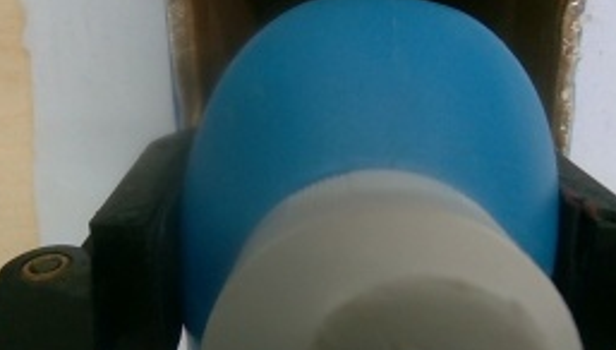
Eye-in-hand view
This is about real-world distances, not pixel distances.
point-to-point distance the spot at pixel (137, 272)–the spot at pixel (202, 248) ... 10 mm
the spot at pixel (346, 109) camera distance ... 72 mm
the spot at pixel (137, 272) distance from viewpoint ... 73 mm
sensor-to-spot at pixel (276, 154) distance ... 73 mm
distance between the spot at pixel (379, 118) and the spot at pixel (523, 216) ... 27 mm
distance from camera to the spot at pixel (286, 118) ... 74 mm
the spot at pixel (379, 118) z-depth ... 72 mm
